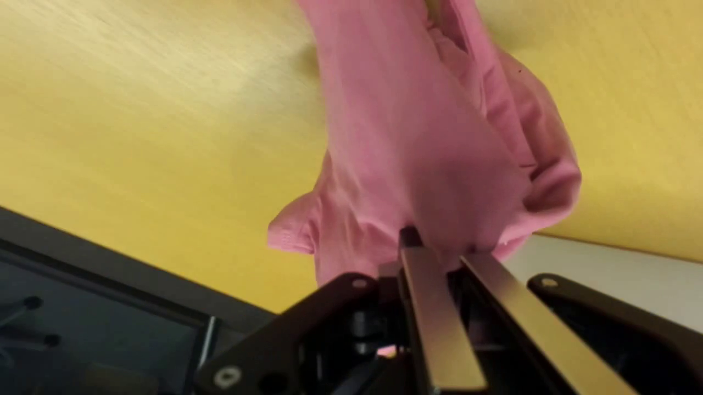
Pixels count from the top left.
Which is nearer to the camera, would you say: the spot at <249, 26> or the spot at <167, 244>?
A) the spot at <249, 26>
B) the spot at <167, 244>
A) the spot at <249, 26>
